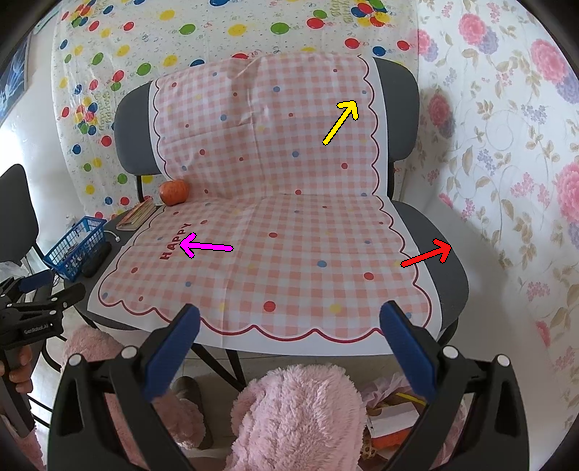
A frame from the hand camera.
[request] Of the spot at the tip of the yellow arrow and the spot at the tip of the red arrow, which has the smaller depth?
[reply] the spot at the tip of the red arrow
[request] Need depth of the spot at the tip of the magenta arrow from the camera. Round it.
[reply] 15 in
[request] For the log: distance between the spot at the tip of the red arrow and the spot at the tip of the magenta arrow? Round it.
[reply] 19 in
